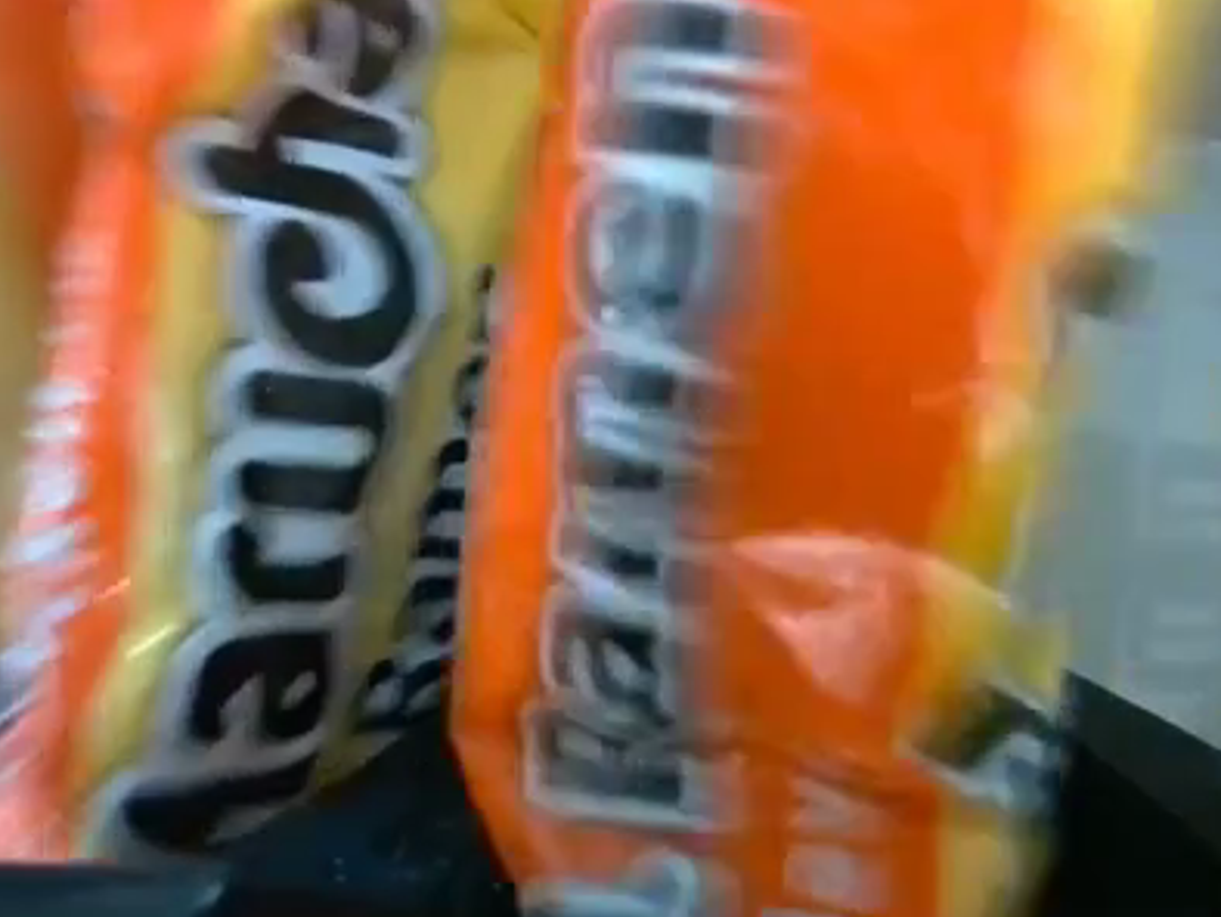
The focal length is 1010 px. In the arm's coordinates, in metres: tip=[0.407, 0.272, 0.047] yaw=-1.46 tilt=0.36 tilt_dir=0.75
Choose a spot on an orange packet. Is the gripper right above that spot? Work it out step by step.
Orange packet: at (754, 475)
Spot straight below the gripper: (765, 657)
Offset right in the image ≈ 0.006 m
Offset up in the image ≈ 0.023 m
Image right, in the arm's axes = (cos(yaw), sin(yaw)) = (cos(-1.46), sin(-1.46)) = (0.111, -0.994)
Image up, in the arm's axes = (-sin(yaw), cos(yaw)) = (0.994, 0.111)
Move = offset right · image right + offset up · image up = 0.006 · (0.111, -0.994) + 0.023 · (0.994, 0.111) = (0.024, -0.003) m
New position = tip + move = (0.407, 0.272) + (0.024, -0.003) = (0.431, 0.269) m
Distance to move = √(0.024² + (-0.003)²) = 0.024 m
Lined up (within 0.02 m)? 0.024 ≥ 0.02, so no
